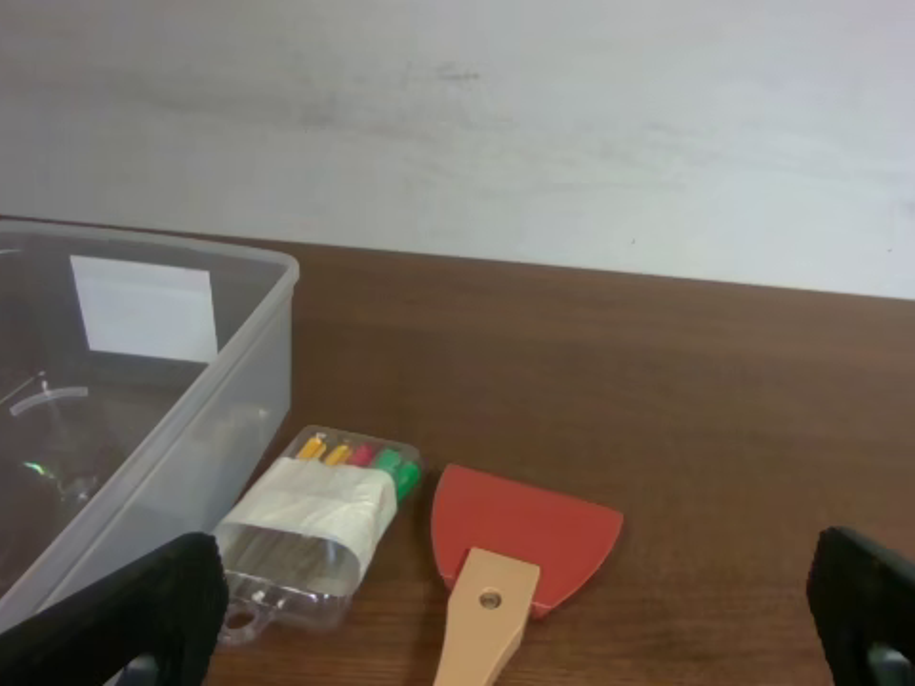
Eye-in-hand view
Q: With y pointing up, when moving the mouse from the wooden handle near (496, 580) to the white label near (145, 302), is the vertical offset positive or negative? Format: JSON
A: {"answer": "positive"}
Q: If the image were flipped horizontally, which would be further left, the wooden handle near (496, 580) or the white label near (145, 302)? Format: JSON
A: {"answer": "the wooden handle"}
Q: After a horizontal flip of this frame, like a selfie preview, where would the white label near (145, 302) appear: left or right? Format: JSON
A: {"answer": "right"}
